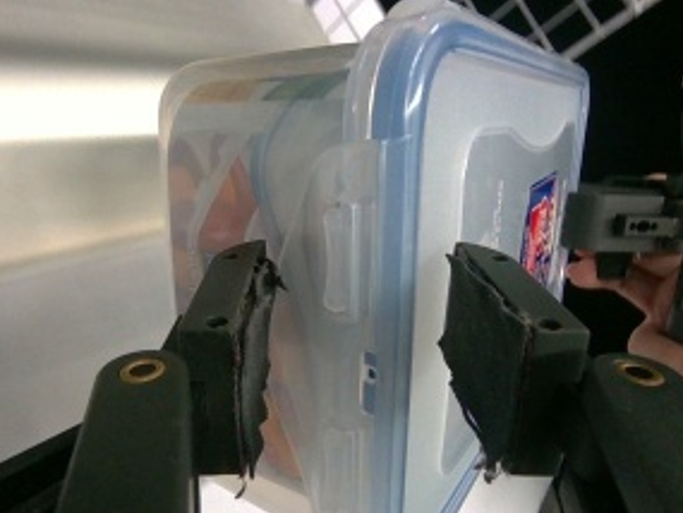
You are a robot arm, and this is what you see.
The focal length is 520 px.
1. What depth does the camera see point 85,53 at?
22.1 centimeters
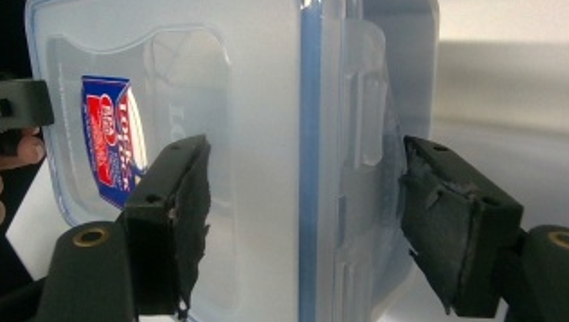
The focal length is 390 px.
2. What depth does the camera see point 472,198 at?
7.3 centimeters
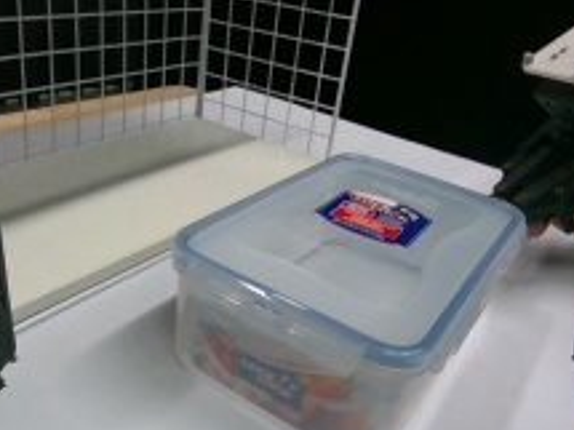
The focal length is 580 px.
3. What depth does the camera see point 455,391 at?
30.0 centimeters
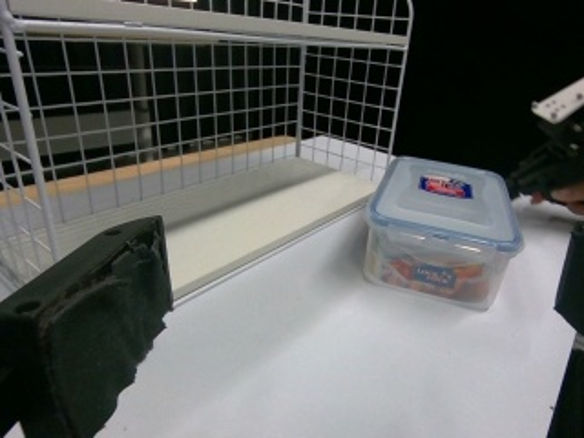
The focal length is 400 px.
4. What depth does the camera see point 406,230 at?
31.0 centimeters
